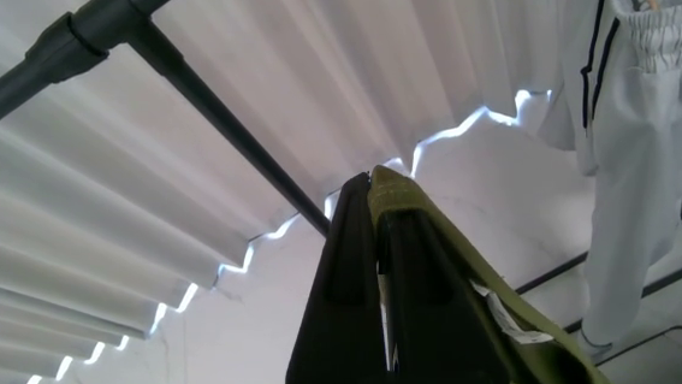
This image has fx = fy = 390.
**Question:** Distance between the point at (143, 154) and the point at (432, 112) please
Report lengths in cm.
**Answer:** 96.8 cm or so.

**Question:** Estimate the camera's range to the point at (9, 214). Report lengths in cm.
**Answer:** 109.0 cm.

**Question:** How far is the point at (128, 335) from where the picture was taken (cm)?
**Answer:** 159.2 cm.

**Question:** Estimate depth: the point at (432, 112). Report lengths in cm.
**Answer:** It's 141.6 cm away.

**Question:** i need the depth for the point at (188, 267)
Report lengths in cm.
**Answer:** Maybe 150.2 cm.

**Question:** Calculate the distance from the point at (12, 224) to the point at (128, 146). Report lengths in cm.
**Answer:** My estimate is 41.3 cm.

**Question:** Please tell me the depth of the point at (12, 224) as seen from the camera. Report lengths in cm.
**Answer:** 111.3 cm.

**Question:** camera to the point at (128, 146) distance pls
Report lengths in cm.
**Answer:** That's 110.5 cm.

